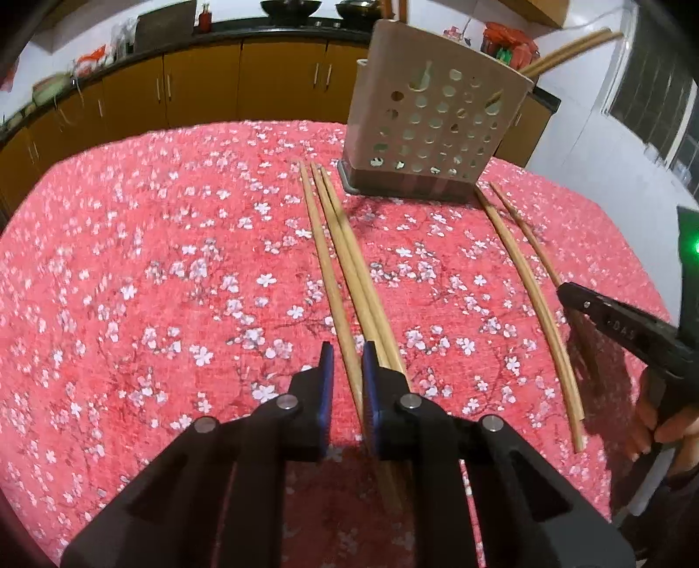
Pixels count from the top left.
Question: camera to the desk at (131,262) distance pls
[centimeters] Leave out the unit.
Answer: 13.7

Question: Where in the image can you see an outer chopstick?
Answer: (326,271)

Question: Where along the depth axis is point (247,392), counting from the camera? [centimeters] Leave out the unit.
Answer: 11.1

